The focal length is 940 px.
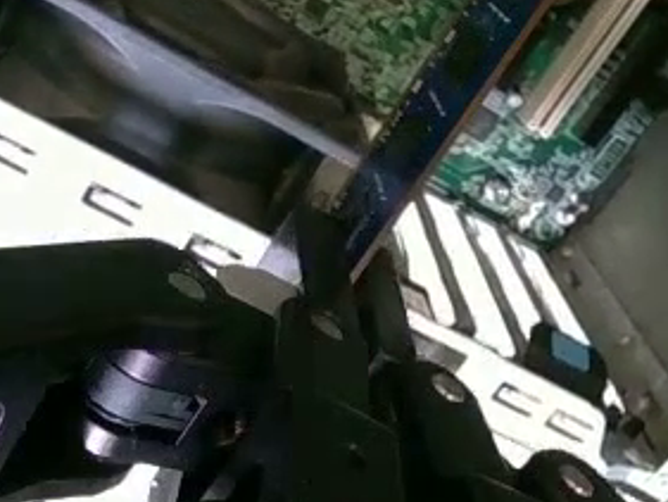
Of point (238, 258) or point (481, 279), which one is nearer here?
point (238, 258)

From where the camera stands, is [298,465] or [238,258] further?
[238,258]

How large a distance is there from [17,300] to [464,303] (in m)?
0.187

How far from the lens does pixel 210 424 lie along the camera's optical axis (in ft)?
0.360

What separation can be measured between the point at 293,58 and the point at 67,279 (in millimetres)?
158

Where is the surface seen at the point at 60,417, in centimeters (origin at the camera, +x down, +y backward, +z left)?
(1.9, -10.3, 3.0)

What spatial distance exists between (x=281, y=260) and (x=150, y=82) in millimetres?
60

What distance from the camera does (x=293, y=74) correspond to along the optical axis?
0.771 ft

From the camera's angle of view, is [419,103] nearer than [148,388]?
No

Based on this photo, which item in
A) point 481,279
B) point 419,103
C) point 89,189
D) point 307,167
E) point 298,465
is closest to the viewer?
point 298,465

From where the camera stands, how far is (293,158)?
204 millimetres

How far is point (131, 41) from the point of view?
0.183 meters

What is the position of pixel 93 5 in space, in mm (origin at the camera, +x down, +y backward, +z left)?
(-47, -180, 46)

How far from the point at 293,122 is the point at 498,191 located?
17.7cm

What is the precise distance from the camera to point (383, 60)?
1.095 feet

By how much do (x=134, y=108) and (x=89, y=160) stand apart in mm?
18

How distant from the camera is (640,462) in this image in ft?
0.765

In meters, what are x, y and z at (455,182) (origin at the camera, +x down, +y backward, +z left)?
(-0.025, -0.355, -0.045)

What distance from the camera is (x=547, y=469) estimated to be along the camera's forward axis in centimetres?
11.5

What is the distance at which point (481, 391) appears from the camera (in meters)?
0.207

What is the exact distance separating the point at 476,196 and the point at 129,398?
0.268m

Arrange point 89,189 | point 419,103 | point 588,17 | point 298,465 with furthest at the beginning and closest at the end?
point 588,17 > point 89,189 > point 419,103 > point 298,465

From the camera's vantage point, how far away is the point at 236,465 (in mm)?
103
